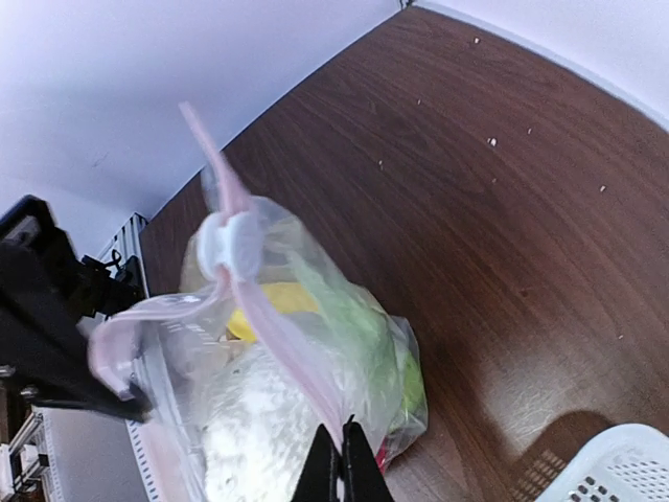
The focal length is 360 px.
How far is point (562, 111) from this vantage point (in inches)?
13.89

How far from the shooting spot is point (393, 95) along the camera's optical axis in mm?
477

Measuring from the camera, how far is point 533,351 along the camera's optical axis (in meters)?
0.276

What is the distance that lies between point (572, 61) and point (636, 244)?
290 millimetres

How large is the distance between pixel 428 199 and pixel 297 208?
17.3cm

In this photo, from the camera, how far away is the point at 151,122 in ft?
1.786

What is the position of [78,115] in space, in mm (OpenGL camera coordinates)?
(-443, 226, -460)

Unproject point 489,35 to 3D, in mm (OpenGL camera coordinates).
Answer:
(236, 335, -453)

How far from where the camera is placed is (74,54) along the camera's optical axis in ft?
1.277

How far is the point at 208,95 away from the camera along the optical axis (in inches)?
22.23

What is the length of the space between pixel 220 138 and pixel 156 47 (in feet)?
0.720

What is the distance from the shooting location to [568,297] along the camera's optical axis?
0.280 metres

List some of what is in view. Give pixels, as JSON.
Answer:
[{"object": "strip", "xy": [287, 346]}]

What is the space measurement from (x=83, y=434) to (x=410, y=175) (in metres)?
0.718

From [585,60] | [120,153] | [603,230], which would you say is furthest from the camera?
[120,153]

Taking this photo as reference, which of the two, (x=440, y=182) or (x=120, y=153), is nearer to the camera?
(x=440, y=182)

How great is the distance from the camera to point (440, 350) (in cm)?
31.5

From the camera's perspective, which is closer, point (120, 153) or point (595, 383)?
point (595, 383)
